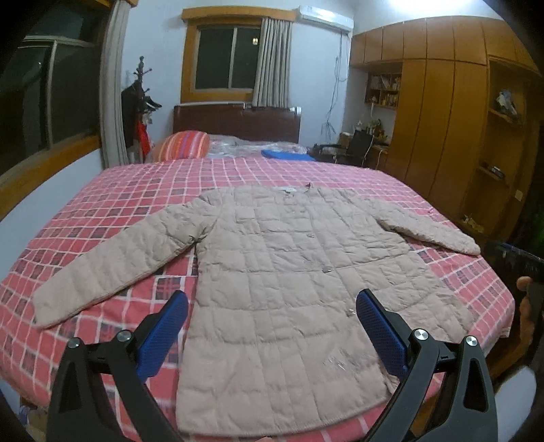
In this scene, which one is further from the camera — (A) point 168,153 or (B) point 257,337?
(A) point 168,153

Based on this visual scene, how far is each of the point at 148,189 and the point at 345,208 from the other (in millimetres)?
649

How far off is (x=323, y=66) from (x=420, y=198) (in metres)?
2.988

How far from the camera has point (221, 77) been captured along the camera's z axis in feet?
8.262

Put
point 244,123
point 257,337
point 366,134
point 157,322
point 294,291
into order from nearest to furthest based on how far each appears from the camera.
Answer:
1. point 157,322
2. point 257,337
3. point 294,291
4. point 366,134
5. point 244,123

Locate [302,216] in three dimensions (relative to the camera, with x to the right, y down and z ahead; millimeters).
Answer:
(77, -37, 523)

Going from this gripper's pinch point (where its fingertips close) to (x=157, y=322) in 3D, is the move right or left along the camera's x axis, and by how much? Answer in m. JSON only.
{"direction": "left", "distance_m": 0.052}

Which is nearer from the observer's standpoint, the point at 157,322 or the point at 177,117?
the point at 157,322

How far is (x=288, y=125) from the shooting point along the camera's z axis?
2935 millimetres

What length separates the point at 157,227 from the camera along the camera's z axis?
0.413 metres

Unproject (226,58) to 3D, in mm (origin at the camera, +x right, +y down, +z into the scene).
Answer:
(-705, -2662, 2341)

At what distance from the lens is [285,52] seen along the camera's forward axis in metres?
2.211

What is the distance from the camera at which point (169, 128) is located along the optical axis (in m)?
2.723

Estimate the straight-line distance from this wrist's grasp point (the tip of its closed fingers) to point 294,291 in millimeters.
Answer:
204

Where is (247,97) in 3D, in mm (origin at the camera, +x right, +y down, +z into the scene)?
(-382, -2045, 2701)

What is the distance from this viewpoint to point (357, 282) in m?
0.353

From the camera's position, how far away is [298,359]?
0.744ft

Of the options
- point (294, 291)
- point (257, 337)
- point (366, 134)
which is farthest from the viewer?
point (366, 134)

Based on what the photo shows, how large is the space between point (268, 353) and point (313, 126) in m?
3.448

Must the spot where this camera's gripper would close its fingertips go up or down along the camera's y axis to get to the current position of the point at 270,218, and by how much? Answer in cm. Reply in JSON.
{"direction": "up", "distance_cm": 6.6}

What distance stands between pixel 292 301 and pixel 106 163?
7.923 ft

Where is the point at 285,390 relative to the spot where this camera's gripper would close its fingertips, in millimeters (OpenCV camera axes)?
(16, 150, 59)

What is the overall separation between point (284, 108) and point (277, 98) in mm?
206

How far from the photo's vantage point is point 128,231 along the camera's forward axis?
39.4cm

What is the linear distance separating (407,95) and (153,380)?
8.938ft

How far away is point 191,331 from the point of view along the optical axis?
0.239m

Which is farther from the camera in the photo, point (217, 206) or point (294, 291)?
point (217, 206)
